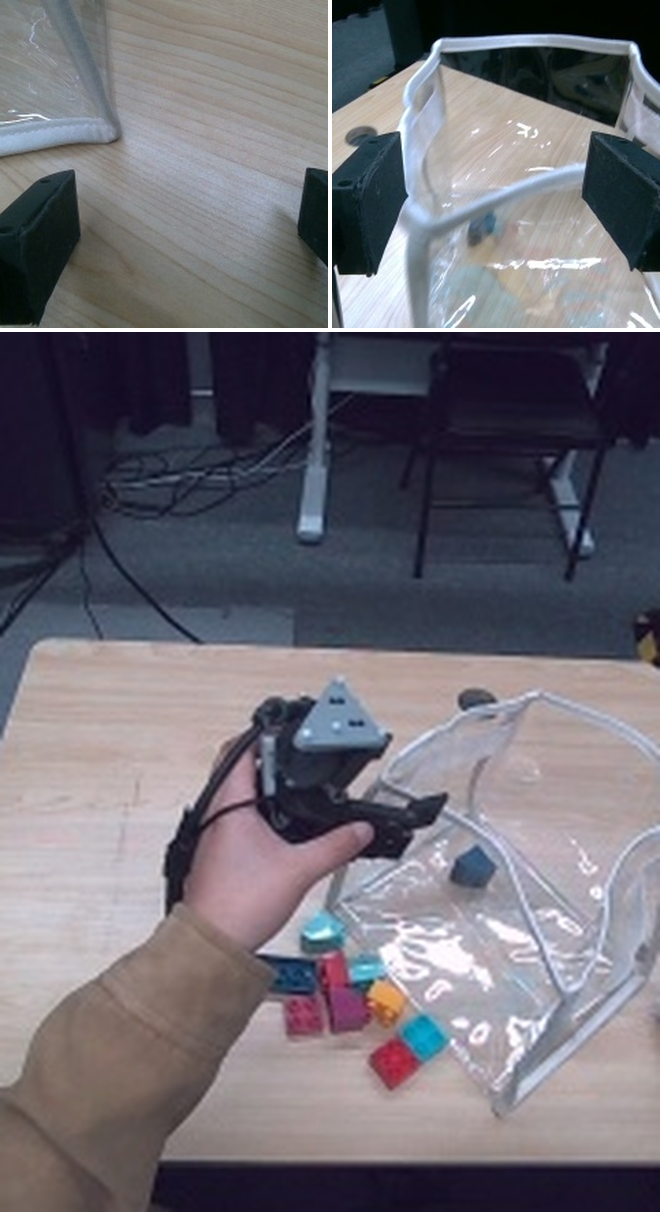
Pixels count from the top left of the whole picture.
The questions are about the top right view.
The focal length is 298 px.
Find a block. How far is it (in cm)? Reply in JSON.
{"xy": [482, 227], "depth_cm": 35.7}
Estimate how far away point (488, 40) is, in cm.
28.9
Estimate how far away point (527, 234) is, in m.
0.35
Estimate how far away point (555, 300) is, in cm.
30.2
